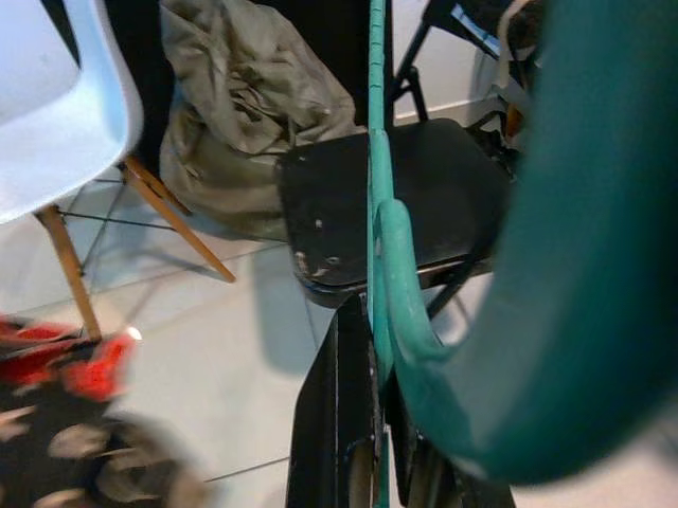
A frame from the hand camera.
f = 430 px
Measured in 3D, the distance from the surface at (657, 273) to the surface at (513, 439) is 0.036 meters.
The camera is separated from the surface at (621, 405) by 0.073 meters.
The depth of the surface at (611, 308) is 0.069 meters.
Measured from the camera, the surface at (657, 273) is 0.069 meters away.
From the camera's viewpoint, the closer of the surface at (634, 275) and the surface at (148, 294) is the surface at (634, 275).
